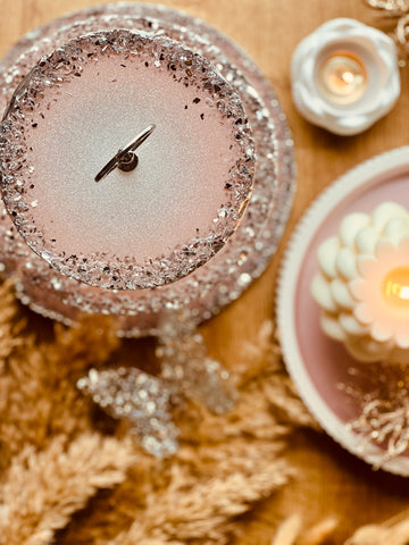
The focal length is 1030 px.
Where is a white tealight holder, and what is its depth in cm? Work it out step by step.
Location: (345, 76)
Endpoints: (330, 131), (360, 23)
Size in the image = √((360 − 330)² + (131 − 23)²) = 112 px
Actual size ≈ 7.5 cm
Depth = focal length × actual size / size in the image = 1030 × 7.5 / 112 = 69.0 cm
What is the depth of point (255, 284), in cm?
70.6
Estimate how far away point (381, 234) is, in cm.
64.2
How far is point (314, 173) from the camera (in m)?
0.709
